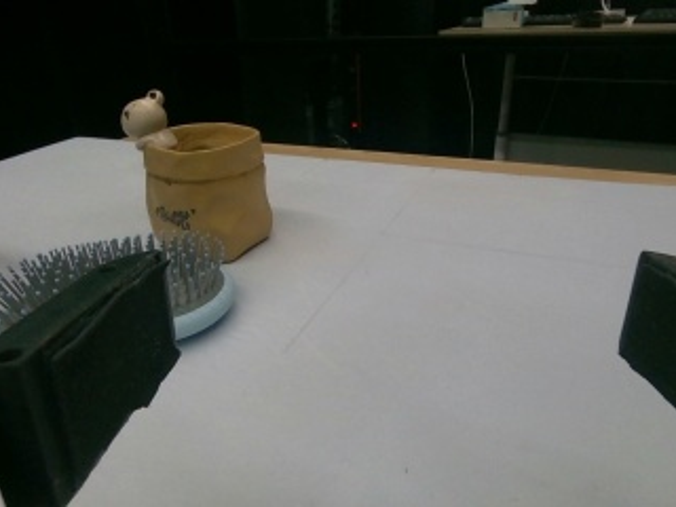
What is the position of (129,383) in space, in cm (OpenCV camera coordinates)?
(-3.5, 2.2, 7.8)

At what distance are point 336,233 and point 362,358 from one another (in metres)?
0.14

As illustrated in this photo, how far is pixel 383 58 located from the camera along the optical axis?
5.819ft

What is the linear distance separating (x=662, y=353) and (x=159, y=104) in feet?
0.96

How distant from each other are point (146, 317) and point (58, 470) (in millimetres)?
27

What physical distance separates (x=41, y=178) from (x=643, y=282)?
0.56m

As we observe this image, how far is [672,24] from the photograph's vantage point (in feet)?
3.54

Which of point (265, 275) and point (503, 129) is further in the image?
point (503, 129)

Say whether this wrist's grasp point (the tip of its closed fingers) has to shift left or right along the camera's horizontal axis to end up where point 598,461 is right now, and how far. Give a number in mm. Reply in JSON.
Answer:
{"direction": "right", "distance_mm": 83}

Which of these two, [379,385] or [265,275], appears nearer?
[379,385]

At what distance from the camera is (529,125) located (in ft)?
5.62

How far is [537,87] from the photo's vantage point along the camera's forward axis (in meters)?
1.65

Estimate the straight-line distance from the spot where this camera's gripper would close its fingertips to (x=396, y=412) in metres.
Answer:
0.10

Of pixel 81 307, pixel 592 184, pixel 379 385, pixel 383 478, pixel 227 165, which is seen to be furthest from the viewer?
pixel 592 184

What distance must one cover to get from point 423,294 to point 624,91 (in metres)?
1.73

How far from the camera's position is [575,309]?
245mm

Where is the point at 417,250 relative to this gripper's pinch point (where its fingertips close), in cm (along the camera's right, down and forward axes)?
(4.1, -0.9, 20.2)

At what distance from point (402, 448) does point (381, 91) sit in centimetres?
179.7

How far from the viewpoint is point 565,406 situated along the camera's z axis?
0.619 feet

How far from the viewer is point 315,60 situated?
1.90m

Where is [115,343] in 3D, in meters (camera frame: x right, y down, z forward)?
(-0.035, 0.014, 0.074)

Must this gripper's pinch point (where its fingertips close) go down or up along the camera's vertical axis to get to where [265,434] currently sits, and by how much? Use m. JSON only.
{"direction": "down", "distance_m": 0.067}

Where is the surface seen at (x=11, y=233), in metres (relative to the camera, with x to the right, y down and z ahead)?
(-0.262, -0.016, 0.378)

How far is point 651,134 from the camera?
1.60 meters

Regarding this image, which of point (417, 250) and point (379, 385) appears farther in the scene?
point (417, 250)

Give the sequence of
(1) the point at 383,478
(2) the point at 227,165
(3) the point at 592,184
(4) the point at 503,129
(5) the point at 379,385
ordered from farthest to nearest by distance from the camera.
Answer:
(4) the point at 503,129
(3) the point at 592,184
(2) the point at 227,165
(5) the point at 379,385
(1) the point at 383,478

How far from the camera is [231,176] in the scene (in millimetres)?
289
